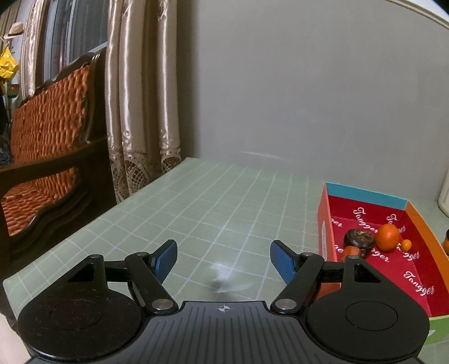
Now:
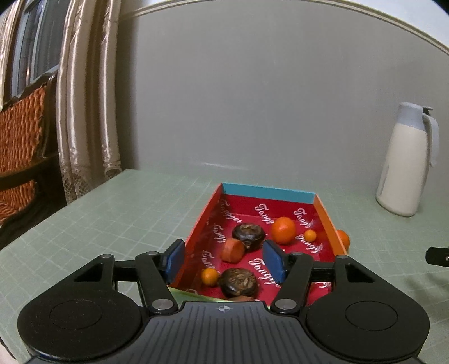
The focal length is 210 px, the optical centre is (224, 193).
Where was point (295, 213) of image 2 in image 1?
[387, 218]
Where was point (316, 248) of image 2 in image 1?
[410, 256]
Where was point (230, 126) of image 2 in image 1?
[309, 119]
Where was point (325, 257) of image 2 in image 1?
[424, 265]
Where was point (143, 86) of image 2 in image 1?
[208, 69]
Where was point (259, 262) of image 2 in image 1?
hidden
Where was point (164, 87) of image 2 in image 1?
[234, 70]
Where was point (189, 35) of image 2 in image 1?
[262, 17]
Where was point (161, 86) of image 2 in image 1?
[230, 69]
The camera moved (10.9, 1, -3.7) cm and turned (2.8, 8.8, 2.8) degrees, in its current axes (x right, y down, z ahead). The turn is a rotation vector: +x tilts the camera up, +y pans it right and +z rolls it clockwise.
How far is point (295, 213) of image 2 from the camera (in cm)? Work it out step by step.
In image 1: (387, 218)
Lens distortion: too large to triangulate
Estimated depth ≈ 34.6 cm
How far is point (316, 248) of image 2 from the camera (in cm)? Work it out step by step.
In image 1: (410, 256)
Lens distortion: too large to triangulate
Estimated depth ≈ 27.8 cm
